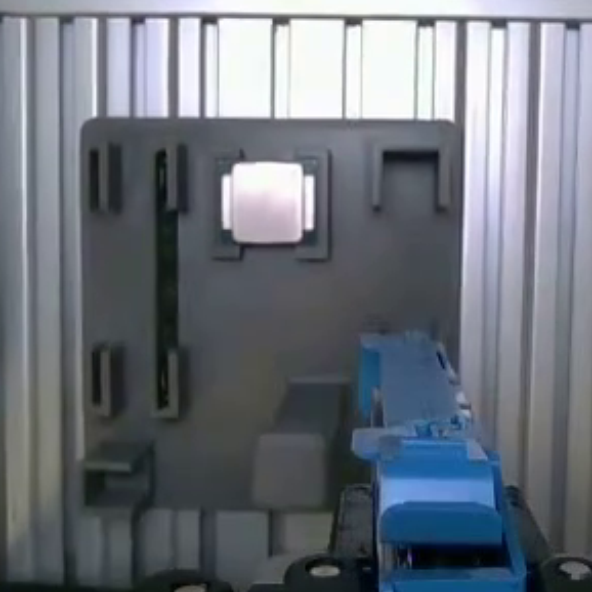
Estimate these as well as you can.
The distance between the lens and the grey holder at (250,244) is 0.439 meters.
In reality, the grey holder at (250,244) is 0.203 meters wide.
